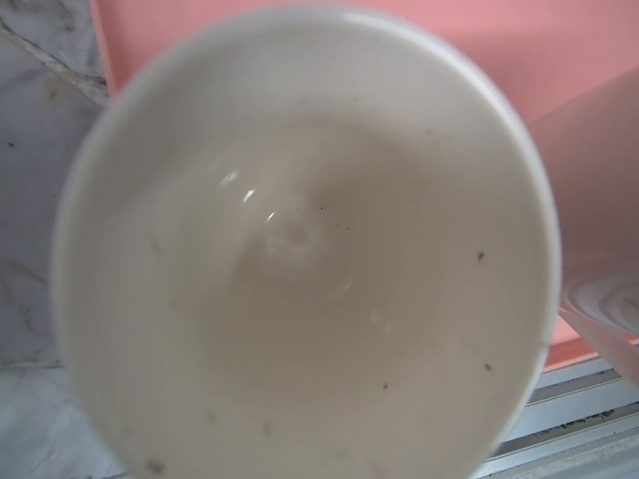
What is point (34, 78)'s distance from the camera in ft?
0.418

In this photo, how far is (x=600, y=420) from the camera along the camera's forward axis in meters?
0.174

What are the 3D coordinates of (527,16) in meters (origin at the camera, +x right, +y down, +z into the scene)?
(0.117, -0.118, 0.147)

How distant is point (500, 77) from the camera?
0.484 feet

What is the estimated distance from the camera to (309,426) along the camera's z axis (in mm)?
71

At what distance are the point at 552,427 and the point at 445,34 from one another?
0.244m

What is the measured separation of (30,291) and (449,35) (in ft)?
0.775

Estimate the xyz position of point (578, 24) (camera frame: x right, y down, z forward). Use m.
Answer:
(0.152, -0.118, 0.151)

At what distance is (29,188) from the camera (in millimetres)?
129

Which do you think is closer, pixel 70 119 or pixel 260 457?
pixel 260 457

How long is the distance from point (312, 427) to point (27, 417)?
152 millimetres

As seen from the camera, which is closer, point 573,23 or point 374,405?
point 374,405

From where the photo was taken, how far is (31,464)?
0.442ft

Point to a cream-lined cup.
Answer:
(292, 248)

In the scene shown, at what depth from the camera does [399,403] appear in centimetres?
7.1

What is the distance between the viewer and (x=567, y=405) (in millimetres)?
170

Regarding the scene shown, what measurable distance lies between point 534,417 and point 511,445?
0.023 meters

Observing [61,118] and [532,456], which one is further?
[532,456]
